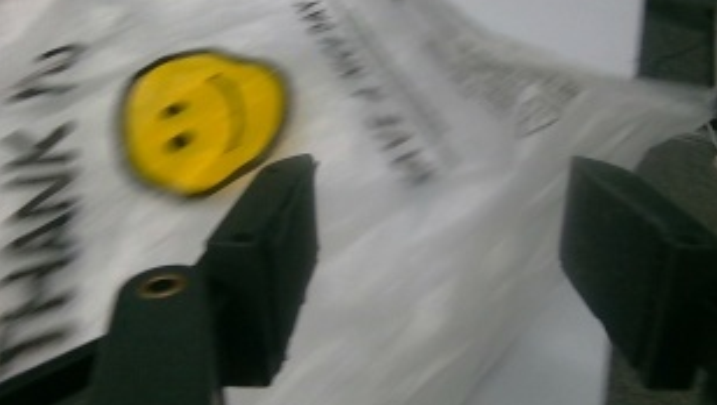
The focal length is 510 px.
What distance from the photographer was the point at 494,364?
170 mm

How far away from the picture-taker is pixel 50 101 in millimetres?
287

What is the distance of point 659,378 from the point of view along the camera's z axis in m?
0.075

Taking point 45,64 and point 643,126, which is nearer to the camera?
point 643,126

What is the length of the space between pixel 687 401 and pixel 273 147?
84.1 cm

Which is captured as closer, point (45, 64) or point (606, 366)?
point (606, 366)

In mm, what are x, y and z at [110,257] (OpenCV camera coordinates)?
(-99, 22, 212)

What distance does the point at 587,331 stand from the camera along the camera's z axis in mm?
175

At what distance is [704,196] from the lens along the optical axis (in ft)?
3.260

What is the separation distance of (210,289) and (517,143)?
167mm

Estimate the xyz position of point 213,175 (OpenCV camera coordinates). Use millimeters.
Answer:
(-64, -12, 229)

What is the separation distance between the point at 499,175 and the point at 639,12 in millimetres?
180

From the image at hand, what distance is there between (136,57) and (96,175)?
94mm

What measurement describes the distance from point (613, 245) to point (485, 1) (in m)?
0.277

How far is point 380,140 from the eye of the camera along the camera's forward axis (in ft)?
0.757

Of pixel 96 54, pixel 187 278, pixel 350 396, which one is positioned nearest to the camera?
pixel 187 278

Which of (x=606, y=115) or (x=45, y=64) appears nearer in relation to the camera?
(x=606, y=115)

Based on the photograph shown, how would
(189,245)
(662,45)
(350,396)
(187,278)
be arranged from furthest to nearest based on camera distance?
(662,45) → (189,245) → (350,396) → (187,278)

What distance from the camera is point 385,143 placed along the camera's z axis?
229mm

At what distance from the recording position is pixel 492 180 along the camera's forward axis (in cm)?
20.3

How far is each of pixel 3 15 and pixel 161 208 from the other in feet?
0.780

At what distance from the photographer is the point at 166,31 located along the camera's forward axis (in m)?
0.310

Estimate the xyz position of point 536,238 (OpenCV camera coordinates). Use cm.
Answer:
(6.9, 1.4, 19.2)
